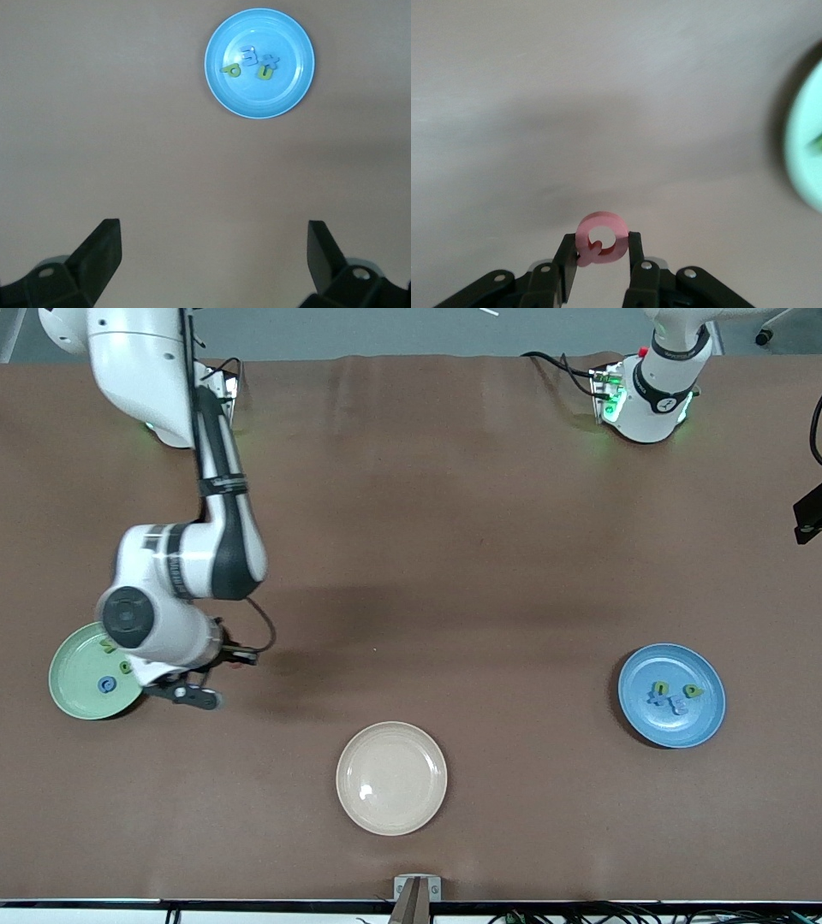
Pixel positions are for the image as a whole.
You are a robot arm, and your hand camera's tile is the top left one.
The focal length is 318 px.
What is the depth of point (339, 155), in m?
0.613
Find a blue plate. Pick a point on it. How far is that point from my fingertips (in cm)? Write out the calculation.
Where the fingertips would meet: pixel (213, 238), depth ≈ 16.4 cm
Blue plate: pixel (288, 94), depth ≈ 59.2 cm
Forward = object depth − fingertip depth = 59.2 − 16.4 = 42.8 cm
Right of the fingertips ≈ 11.3 cm
Down from the fingertips ≈ -10.8 cm
Total distance = √(forward² + right² + down²) = √(42.8² + 11.3² + (-10.8)²) = 45.6 cm
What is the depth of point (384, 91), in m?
0.590
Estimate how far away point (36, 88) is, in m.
0.642
